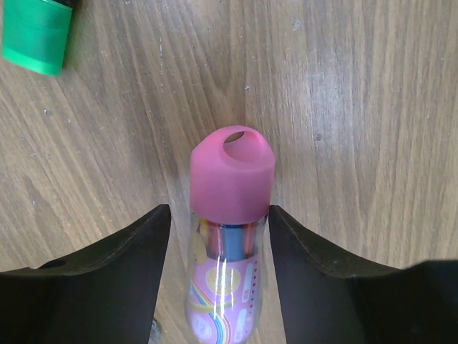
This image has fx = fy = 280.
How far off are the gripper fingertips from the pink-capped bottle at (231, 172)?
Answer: About 29 millimeters straight-line.
